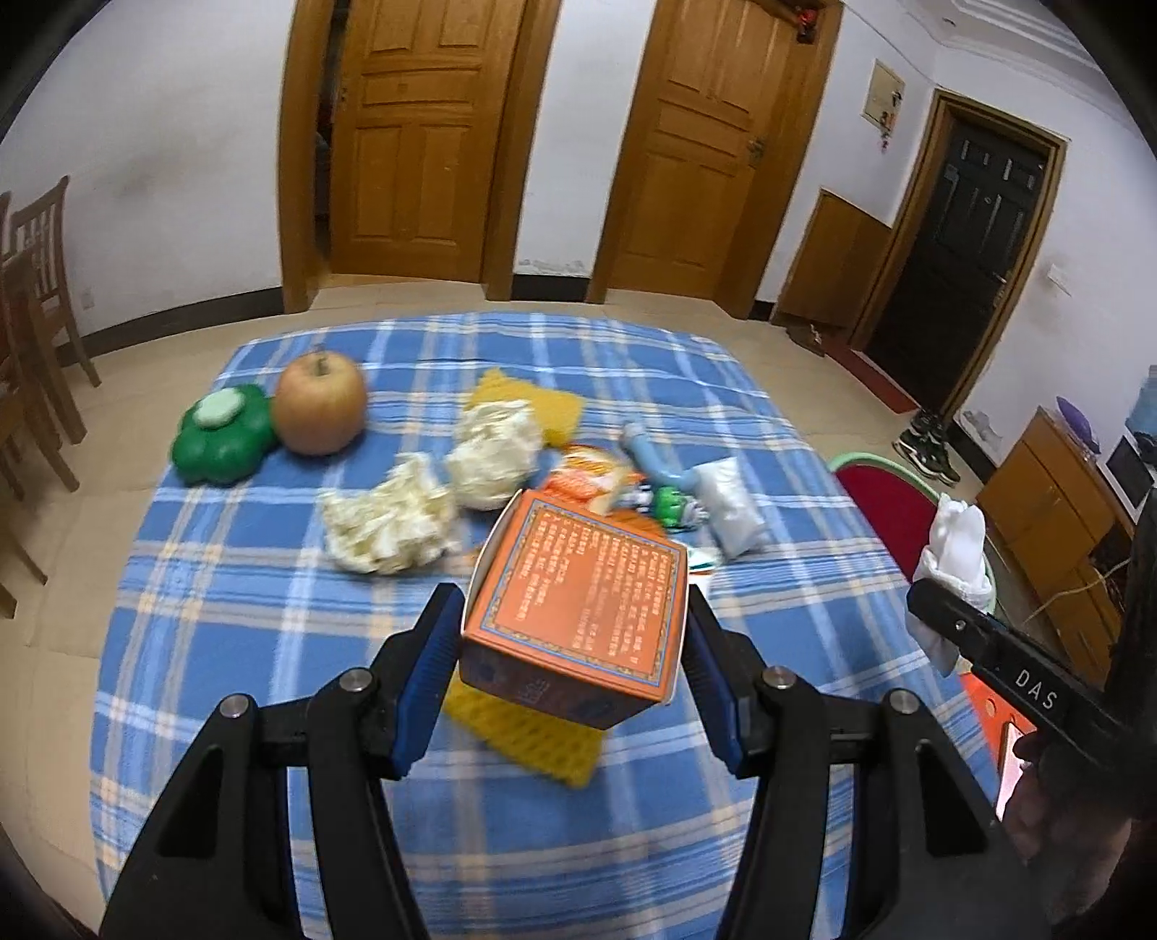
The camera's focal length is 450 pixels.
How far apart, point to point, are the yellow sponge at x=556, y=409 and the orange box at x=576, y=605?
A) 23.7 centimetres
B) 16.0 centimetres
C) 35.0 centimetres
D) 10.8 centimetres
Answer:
A)
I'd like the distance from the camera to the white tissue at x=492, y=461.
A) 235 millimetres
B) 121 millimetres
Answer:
A)
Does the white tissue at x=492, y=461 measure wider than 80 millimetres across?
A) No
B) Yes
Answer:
A)
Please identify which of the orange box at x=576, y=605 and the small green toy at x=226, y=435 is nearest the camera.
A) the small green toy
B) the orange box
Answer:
B)
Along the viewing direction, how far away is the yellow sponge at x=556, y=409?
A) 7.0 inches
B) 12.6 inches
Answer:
B)
